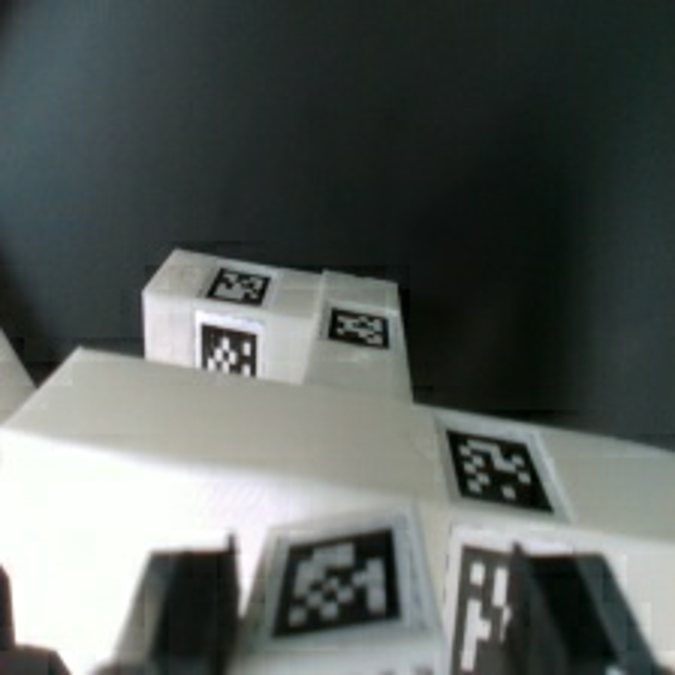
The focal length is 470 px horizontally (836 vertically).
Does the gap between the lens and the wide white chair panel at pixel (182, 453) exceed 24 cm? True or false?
false

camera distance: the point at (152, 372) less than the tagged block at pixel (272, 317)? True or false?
true

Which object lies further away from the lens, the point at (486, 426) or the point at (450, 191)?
the point at (450, 191)

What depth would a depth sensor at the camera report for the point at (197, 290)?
17 cm

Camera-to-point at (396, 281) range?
19 cm

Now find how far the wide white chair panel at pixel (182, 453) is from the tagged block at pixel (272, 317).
6 cm

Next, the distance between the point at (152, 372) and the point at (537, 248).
14 cm

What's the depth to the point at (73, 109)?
18 cm

